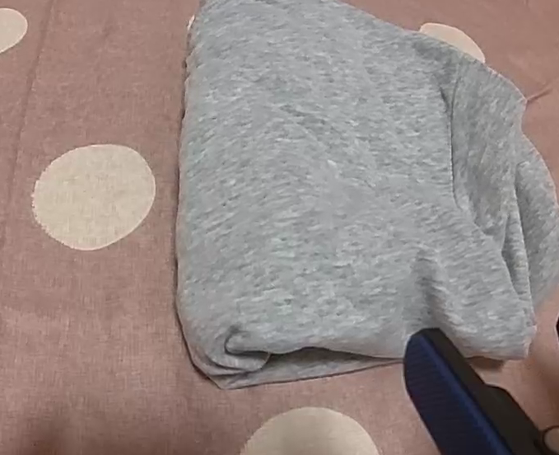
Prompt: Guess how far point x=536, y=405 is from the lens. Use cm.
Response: 23

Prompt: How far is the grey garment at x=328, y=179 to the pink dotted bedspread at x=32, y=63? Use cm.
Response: 23

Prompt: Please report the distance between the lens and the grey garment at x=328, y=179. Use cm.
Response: 23

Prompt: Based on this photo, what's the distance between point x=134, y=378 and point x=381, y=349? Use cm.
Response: 11

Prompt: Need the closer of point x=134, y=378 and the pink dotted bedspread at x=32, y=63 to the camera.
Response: point x=134, y=378

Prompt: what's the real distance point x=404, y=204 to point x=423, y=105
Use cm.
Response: 7

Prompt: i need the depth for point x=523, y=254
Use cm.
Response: 25

